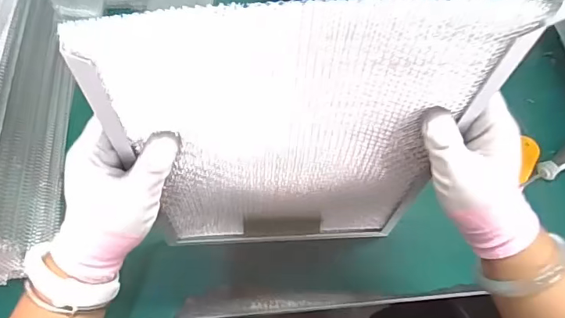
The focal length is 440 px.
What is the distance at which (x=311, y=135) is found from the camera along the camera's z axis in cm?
33.6

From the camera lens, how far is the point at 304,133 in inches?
13.20

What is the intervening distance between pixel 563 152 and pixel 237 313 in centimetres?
47.6

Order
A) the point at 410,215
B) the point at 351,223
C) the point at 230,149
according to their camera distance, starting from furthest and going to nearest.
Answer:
1. the point at 410,215
2. the point at 351,223
3. the point at 230,149

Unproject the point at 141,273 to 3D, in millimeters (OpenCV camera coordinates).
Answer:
(-159, 129, 500)

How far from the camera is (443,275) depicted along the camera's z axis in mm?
599

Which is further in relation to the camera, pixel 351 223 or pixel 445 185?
pixel 351 223

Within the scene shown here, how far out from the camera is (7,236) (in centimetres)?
42.1

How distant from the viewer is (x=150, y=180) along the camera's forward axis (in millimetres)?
305

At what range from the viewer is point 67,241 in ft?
1.04

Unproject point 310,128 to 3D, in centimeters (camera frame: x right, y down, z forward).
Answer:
(2.1, -2.4, 33.1)

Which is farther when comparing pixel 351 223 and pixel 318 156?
pixel 351 223

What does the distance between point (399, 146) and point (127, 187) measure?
0.669 ft

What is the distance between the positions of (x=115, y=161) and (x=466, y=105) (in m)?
0.24

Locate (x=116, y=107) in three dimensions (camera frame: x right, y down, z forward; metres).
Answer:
(-0.102, -0.032, 0.265)

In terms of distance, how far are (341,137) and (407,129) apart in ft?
0.16

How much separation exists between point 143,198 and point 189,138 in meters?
0.05

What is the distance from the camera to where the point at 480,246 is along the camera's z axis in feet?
1.14

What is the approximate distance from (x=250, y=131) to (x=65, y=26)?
15.7cm

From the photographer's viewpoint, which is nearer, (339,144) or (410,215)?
(339,144)

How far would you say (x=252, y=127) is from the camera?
32.8cm

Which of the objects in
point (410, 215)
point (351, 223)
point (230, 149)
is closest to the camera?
point (230, 149)

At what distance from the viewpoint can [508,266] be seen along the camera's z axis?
349 millimetres
